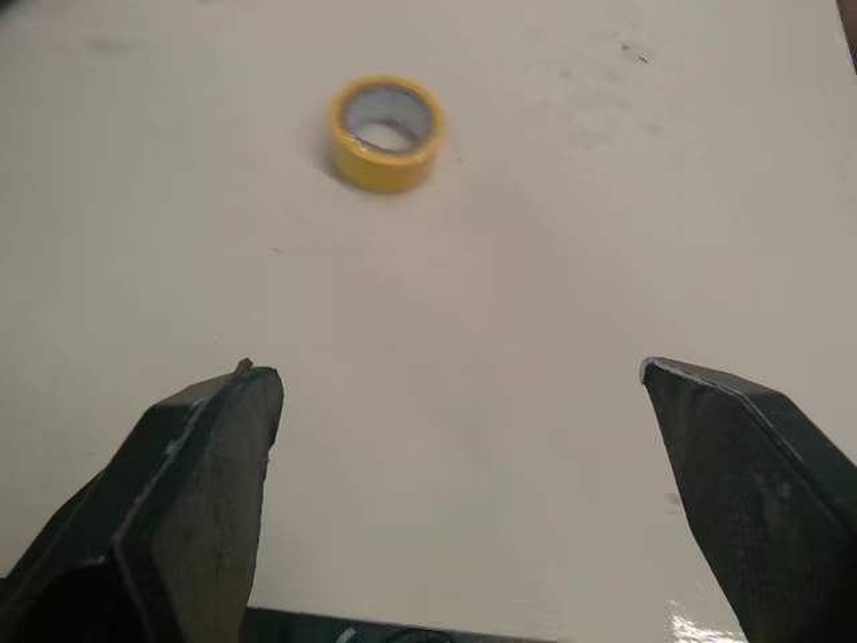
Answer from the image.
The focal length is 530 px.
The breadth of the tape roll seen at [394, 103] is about 4 centimetres.
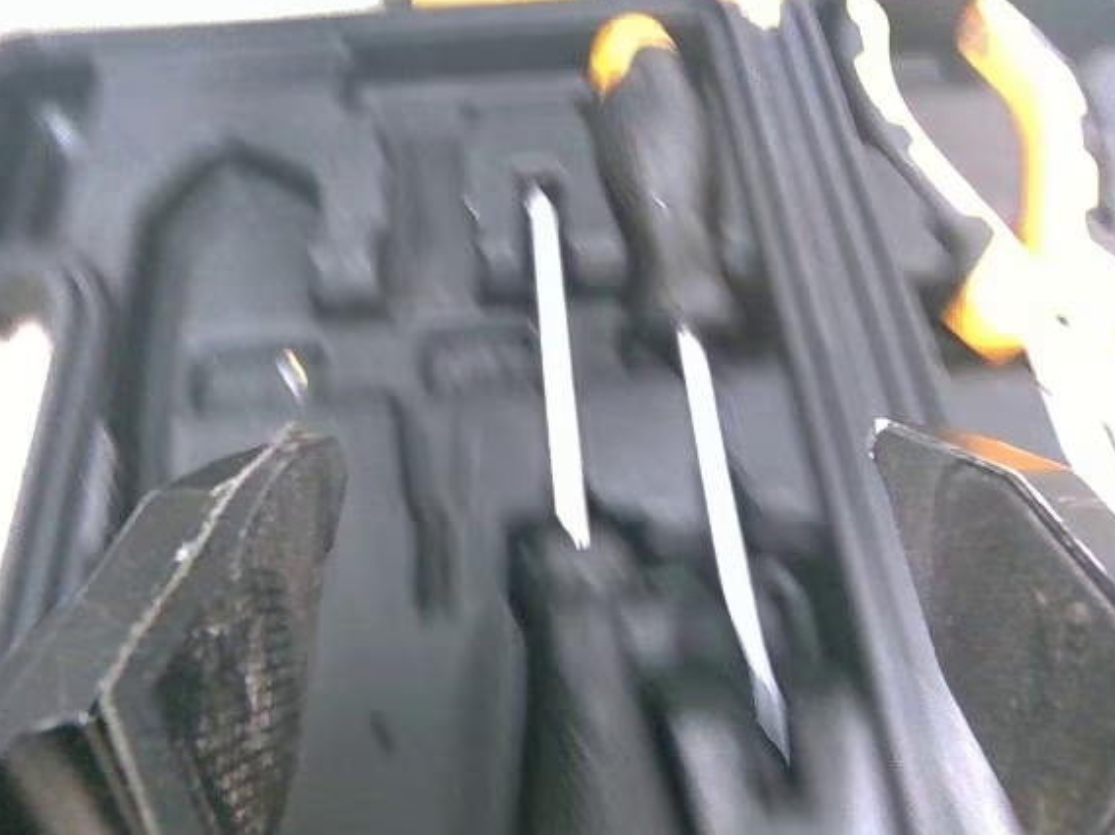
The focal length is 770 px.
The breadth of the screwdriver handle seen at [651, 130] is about 2 centimetres.
